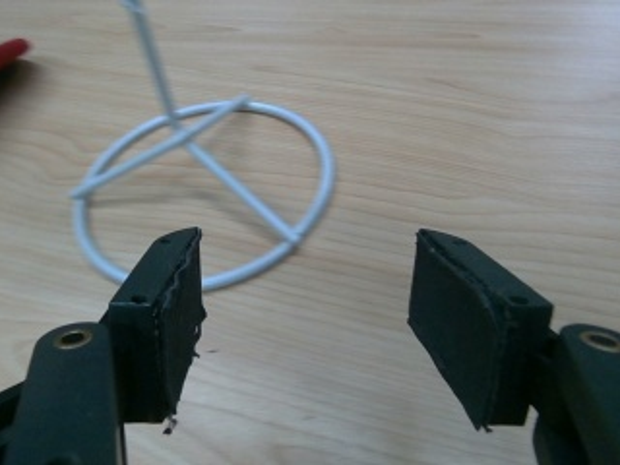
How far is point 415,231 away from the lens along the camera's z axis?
7.34 inches

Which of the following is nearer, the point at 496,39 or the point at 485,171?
the point at 485,171

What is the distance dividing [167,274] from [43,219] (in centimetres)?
17.3

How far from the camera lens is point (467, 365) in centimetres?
8.3

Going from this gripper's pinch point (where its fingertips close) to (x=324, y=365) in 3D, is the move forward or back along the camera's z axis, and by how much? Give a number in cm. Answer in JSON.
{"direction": "forward", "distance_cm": 3.8}

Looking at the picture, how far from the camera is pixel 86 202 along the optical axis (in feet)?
0.70

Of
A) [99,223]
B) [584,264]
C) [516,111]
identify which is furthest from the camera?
[516,111]

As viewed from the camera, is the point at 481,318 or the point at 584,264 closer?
the point at 481,318

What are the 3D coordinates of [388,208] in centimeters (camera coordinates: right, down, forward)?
(3.5, -1.1, 19.6)

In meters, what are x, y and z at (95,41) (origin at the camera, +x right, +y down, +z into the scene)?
(-0.181, -0.162, 0.339)

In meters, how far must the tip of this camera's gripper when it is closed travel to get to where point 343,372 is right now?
0.06

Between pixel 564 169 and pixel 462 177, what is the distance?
0.148 ft

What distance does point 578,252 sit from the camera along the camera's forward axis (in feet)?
0.57

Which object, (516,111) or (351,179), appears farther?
(516,111)

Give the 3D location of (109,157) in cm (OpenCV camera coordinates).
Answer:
(-11.6, -4.3, 23.2)

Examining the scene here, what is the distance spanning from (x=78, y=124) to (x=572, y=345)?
0.936 ft

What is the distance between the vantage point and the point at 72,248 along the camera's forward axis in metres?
0.19

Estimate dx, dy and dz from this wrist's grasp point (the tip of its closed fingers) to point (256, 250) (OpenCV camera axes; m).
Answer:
(-0.022, 0.000, 0.073)

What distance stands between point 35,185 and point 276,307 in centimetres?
16.6

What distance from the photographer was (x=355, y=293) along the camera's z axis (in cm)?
16.8

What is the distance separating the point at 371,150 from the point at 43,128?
213mm

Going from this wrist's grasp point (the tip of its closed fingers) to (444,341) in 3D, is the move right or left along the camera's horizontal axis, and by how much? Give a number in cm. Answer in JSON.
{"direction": "right", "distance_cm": 3.0}

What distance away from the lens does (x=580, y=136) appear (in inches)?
8.58

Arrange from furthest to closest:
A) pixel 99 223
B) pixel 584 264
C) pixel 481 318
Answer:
pixel 99 223 → pixel 584 264 → pixel 481 318

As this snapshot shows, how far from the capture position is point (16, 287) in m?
0.18

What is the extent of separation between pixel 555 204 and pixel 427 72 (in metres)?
0.12

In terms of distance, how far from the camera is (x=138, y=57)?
1.027 ft
